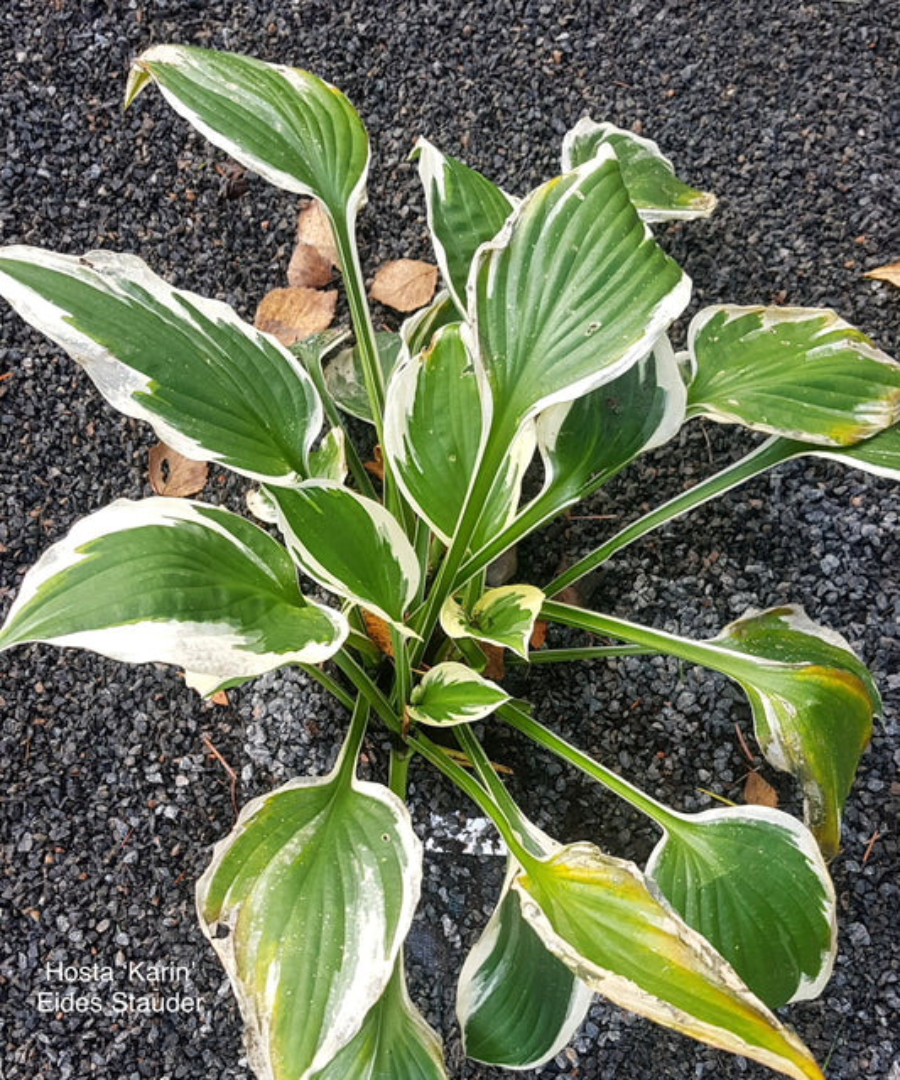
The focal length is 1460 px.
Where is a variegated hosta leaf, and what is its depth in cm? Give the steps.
Position in the image: (568, 294)
Endpoints: (497, 442), (618, 169)
Apparent size = √((618 − 497)² + (442 − 169)²) = 299 px
Actual size ≈ 14.0 cm
Distance from the camera = focal length × actual size ÷ apparent size = 1460 × 14.0 ÷ 299 = 68.4 cm
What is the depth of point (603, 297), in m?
0.68
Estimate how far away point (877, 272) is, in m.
0.98
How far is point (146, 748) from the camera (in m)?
0.89
